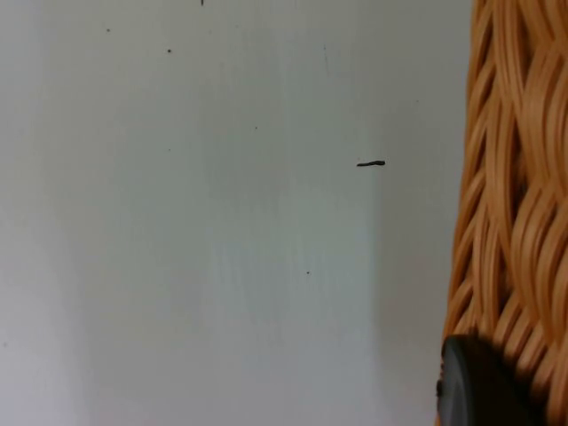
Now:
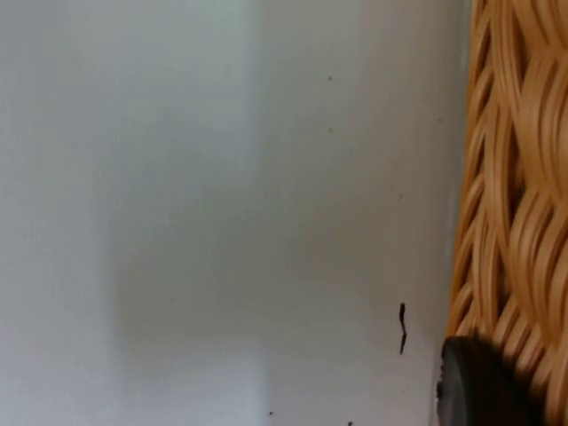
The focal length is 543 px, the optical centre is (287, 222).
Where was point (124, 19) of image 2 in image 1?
out of view
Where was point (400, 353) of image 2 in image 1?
[203, 6]
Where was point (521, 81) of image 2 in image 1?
moved
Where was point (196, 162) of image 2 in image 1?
out of view
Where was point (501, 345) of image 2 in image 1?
on the gripper
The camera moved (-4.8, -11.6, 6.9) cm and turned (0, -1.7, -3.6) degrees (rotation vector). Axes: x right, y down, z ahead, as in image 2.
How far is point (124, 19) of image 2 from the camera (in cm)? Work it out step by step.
In image 1: out of view, so can't triangulate
Depth by eye: about 10.3 cm
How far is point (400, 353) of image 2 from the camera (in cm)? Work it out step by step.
In image 1: (203, 6)
Lens distortion: small
Without the rotation = (203, 6) rotated by (0, 1.7, 3.6) degrees = (233, 2)
Disparity in y = 2 - 353 = -351 px
Pixels from centre = 2 - 222 = -220 px
Depth = (focal length * move down - pixels from centre * move ahead) / disparity = (543 * (-11.6) - (-220) * 6.9) / (-351) = (-6298.8 - (-1518)) / (-351) = -4780.8 / (-351) = 13.6 cm
